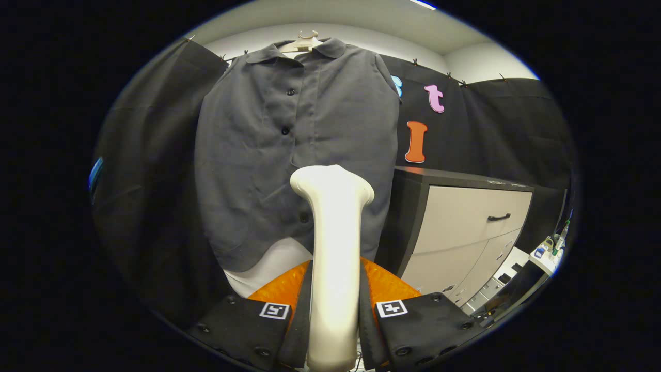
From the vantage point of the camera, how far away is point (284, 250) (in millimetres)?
316

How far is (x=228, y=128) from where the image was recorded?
0.878ft

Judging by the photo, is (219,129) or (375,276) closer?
(375,276)

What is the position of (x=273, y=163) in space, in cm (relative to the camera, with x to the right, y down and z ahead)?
(-11.4, -6.3, 29.1)

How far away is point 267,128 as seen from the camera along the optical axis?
0.283 meters

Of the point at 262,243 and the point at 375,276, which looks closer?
the point at 375,276

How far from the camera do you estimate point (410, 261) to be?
29.8cm

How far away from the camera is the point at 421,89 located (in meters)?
0.957

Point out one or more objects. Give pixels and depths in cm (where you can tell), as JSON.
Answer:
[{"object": "dark grey button-up shirt", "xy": [268, 155], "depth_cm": 28.9}, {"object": "pale hanger", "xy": [304, 42]}, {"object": "white garment steamer", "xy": [334, 232], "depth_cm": 12.7}, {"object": "cabinet", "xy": [465, 227], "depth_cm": 29.9}]

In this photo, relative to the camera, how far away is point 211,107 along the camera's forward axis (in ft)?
0.820

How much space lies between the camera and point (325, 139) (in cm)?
29.0

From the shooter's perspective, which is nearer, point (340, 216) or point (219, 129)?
point (340, 216)

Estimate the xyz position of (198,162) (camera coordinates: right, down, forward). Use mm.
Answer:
(-284, -72, 257)

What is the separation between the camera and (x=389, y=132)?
0.970 ft

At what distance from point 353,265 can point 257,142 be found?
0.949 ft

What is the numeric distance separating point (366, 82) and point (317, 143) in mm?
197

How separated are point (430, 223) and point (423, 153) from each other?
1013 mm

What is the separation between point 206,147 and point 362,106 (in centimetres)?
32.8
